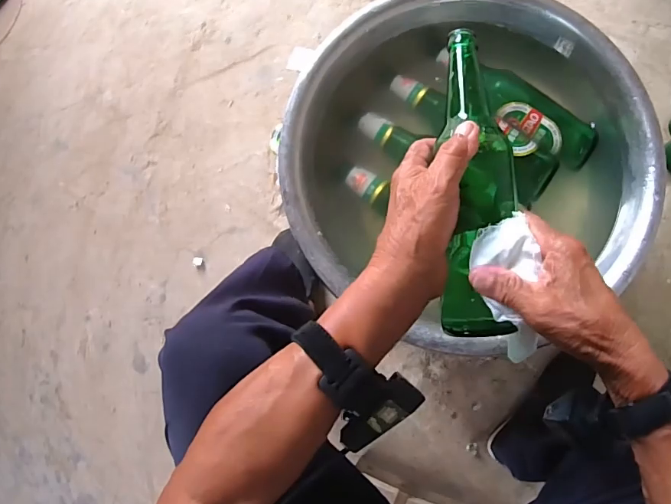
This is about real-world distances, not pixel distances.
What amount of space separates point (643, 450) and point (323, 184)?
17.43 inches

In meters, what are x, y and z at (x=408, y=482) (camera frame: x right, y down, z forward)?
(0.116, 0.414, 0.765)

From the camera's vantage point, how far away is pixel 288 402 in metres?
0.303

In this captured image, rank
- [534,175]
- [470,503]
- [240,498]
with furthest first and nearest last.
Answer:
1. [470,503]
2. [534,175]
3. [240,498]

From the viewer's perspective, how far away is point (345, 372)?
310 millimetres

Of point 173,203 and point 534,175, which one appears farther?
point 173,203

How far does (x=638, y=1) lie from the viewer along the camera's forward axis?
82.1cm

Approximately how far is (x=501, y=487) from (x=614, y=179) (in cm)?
58.7

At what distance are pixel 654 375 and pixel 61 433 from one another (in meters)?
1.076

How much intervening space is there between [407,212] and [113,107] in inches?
33.31

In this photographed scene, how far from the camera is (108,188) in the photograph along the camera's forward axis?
2.942 feet

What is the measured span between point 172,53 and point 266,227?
0.445m

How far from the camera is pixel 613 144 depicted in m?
0.532

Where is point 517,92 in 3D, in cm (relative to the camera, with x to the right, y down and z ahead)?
(23.7, -21.0, 56.3)

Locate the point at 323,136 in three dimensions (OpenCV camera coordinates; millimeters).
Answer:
(-17, -141, 567)

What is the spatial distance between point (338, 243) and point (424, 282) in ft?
0.738

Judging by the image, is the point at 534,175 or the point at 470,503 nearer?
the point at 534,175

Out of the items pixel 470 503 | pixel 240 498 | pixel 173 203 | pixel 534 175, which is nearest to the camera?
pixel 240 498

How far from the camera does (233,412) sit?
30.7cm

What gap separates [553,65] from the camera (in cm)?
54.1

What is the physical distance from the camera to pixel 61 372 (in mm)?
870

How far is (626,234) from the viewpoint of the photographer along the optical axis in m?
0.479
